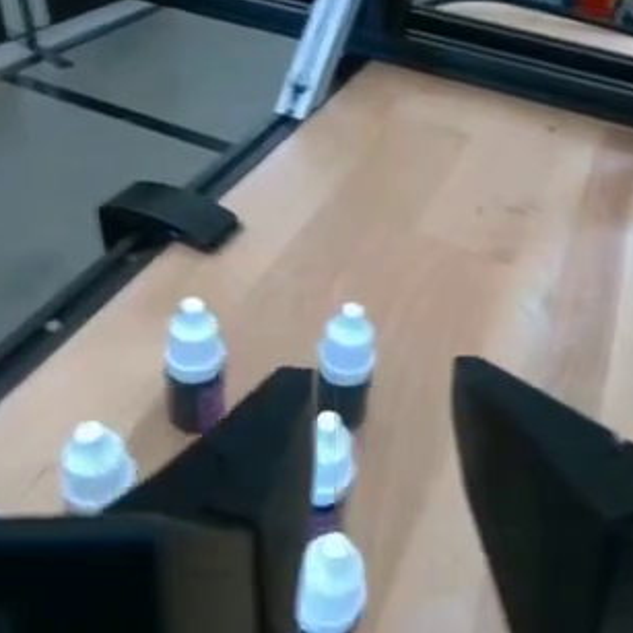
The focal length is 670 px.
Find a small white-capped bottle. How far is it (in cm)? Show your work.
Position in the image: (100, 471)
Edge pixels: (60, 468), (135, 468)
Size in pixels = 135 - 60 = 75 px
Actual size ≈ 1.7 cm
Distance from the camera = focal length * actual size / size in pixels = 670 * 1.7 / 75 = 15.2 cm
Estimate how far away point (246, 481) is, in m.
0.065
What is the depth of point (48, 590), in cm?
3.6
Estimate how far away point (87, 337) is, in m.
0.243
